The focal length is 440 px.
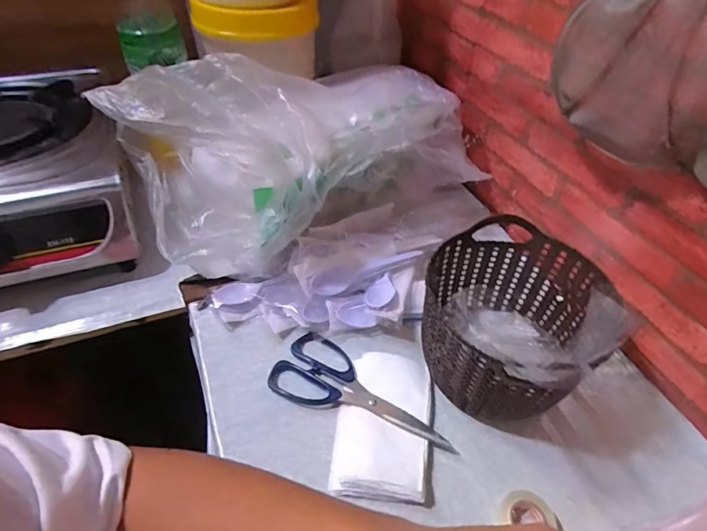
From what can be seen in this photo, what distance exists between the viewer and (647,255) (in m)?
0.429

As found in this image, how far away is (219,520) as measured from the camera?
11.81 inches

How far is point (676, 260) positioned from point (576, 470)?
8.34 inches

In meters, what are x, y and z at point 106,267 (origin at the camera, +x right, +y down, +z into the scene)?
(-0.268, 0.002, 0.476)

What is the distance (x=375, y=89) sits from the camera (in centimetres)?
51.6

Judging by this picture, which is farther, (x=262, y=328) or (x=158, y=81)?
(x=262, y=328)

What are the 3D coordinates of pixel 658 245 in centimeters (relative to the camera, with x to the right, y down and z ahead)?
(29.0, -1.9, 41.6)

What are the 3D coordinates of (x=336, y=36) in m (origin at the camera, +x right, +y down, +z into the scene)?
(-0.025, -0.345, 0.664)

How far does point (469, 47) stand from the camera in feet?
1.851

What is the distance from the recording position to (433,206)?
1.753 feet

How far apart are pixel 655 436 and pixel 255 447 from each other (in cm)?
37.3

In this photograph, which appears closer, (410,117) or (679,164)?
(679,164)

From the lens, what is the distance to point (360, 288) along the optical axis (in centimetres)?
49.7

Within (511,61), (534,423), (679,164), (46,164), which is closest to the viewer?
(679,164)

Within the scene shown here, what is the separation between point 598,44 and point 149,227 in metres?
0.452

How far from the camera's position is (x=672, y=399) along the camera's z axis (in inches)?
17.07

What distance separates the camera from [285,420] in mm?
410

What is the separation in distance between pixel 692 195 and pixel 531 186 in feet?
0.607

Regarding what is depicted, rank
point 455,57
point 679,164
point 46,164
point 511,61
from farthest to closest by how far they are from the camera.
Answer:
1. point 455,57
2. point 511,61
3. point 46,164
4. point 679,164

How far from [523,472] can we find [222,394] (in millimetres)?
285

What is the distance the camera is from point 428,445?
391 millimetres

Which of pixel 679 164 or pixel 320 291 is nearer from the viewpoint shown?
pixel 679 164

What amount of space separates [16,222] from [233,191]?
8.11 inches
